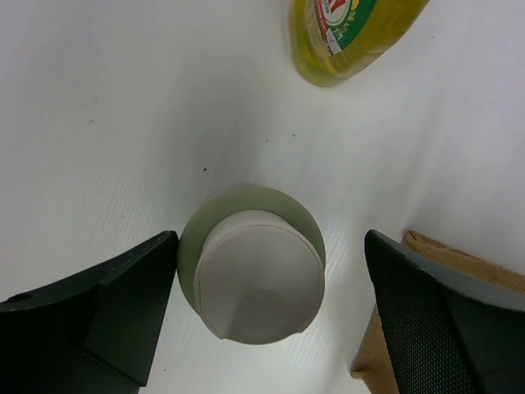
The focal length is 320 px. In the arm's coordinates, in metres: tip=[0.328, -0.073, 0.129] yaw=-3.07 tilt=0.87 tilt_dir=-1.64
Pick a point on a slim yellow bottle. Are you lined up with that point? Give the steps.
Slim yellow bottle: pixel (353, 37)
Spot straight below the gripper: (268, 238)
Error right in the picture ≈ 0.054 m
Error up in the picture ≈ 0.110 m
Picture right, in the arm's axes = (cos(yaw), sin(yaw)) = (cos(-3.07), sin(-3.07)) = (-0.997, -0.072)
Picture up, in the arm's axes = (-sin(yaw), cos(yaw)) = (0.072, -0.997)
Move = error right × picture right + error up × picture up = 0.054 × (-0.997, -0.072) + 0.110 × (0.072, -0.997) = (-0.046, -0.114) m
New position = tip + move = (0.328, -0.073) + (-0.046, -0.114) = (0.282, -0.187) m
Distance to move = √((-0.046)² + (-0.114)²) = 0.123 m
Lined up (within 0.02 m)? 0.123 ≥ 0.02, so no
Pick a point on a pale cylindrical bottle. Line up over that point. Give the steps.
Pale cylindrical bottle: pixel (250, 275)
Spot straight below the gripper: (268, 238)
Error right in the picture ≈ -0.012 m
Error up in the picture ≈ -0.007 m
Picture right, in the arm's axes = (cos(yaw), sin(yaw)) = (cos(-3.07), sin(-3.07)) = (-0.997, -0.072)
Picture up, in the arm's axes = (-sin(yaw), cos(yaw)) = (0.072, -0.997)
Move = error right × picture right + error up × picture up = -0.012 × (-0.997, -0.072) + (-0.007) × (0.072, -0.997) = (0.011, 0.008) m
New position = tip + move = (0.328, -0.073) + (0.011, 0.008) = (0.339, -0.065) m
Distance to move = √(0.011² + 0.008²) = 0.014 m
Already lined up (within 0.02 m)? 0.014 < 0.02, so yes
